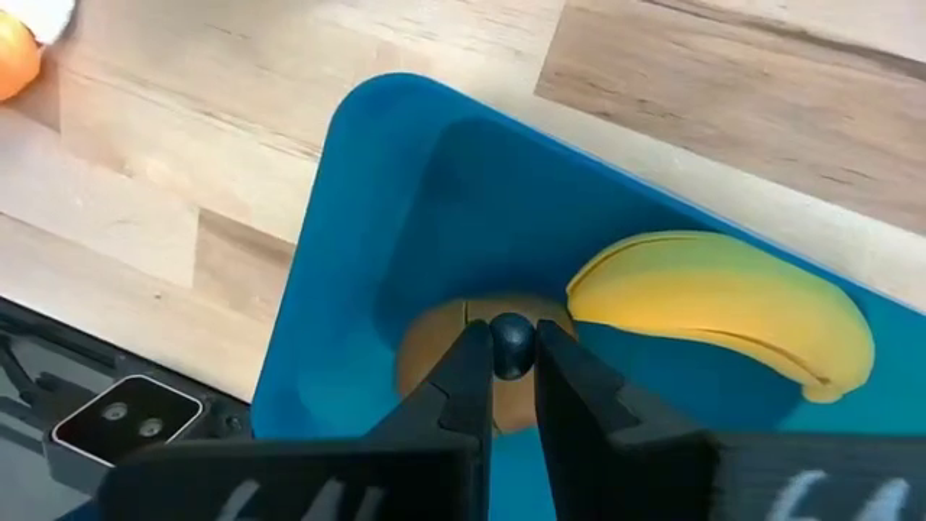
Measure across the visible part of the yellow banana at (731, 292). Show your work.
Actual span ≈ 3.2 cm
Edges: (713, 345), (748, 245)
Span in the image = √((748 - 713)² + (345 - 245)²) = 106 px
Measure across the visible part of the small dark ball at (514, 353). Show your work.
Actual span ≈ 1.5 cm
Edges: (510, 313), (517, 380)
Span in the image = √((517 - 510)² + (380 - 313)²) = 67 px
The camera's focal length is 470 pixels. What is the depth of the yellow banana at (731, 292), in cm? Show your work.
Distance = focal length · actual span / span in the image = 470 · 3.2 / 106 = 14.2 cm
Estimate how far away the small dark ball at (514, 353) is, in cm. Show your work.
Distance = focal length · actual span / span in the image = 470 · 1.5 / 67 = 10.5 cm
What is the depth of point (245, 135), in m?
0.186
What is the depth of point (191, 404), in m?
0.223
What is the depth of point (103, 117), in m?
0.196
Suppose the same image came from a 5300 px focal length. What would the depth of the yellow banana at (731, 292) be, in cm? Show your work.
Distance = focal length · actual span / span in the image = 5300 · 3.2 / 106 = 160.0 cm
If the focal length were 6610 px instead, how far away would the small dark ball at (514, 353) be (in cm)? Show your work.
Distance = focal length · actual span / span in the image = 6610 · 1.5 / 67 = 148.0 cm
